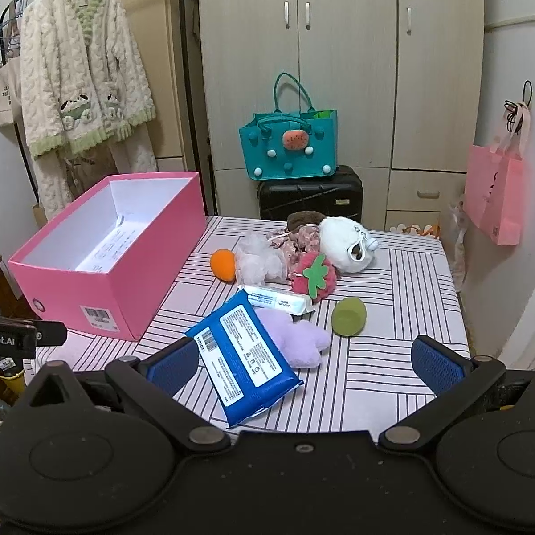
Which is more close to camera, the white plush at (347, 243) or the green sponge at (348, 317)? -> the green sponge
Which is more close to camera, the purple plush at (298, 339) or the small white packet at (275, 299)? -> the purple plush
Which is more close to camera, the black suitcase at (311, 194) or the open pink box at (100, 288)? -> the open pink box
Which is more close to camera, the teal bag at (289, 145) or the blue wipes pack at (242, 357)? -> the blue wipes pack
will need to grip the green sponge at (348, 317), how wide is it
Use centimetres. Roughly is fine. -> 4 cm
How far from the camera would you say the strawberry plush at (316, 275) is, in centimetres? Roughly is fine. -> 42 cm
